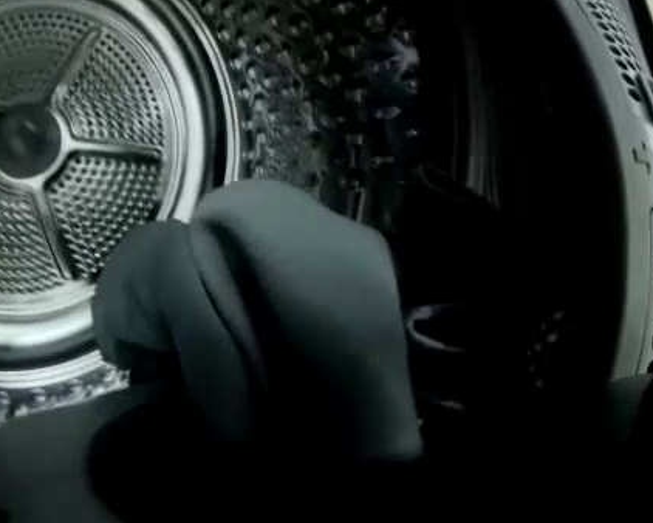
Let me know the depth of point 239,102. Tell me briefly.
That's 294 mm.
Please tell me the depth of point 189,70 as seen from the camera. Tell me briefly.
I'd say 235 mm.
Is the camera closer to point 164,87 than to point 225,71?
yes
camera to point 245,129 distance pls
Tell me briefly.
Roughly 315 mm from the viewpoint.
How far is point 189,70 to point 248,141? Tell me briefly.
Around 138 mm, point to point.
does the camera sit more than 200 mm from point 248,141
yes
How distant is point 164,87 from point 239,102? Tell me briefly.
Looks like 112 mm.
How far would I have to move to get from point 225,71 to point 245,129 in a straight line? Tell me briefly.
The distance is about 95 mm.
